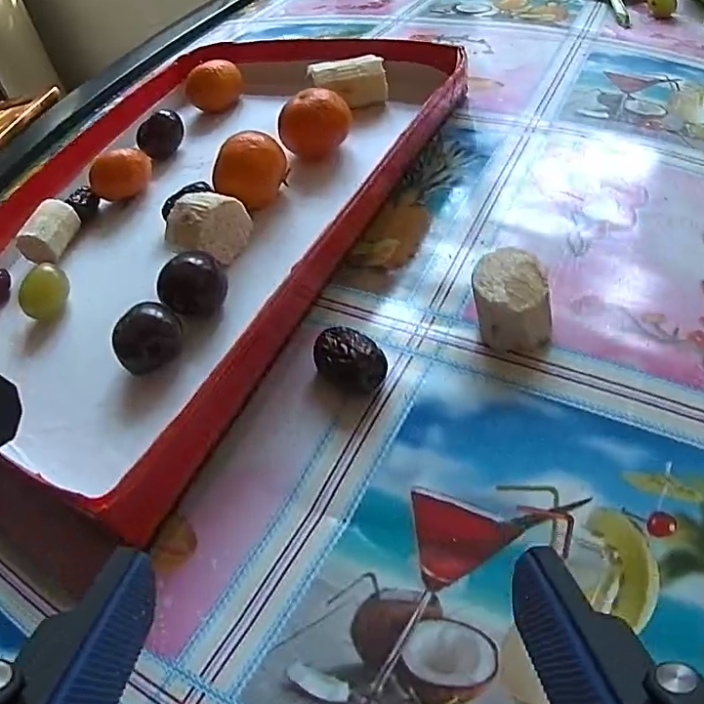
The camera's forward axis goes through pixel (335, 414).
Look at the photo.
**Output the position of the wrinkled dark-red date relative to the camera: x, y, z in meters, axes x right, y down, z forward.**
0.006, -0.013, 0.190

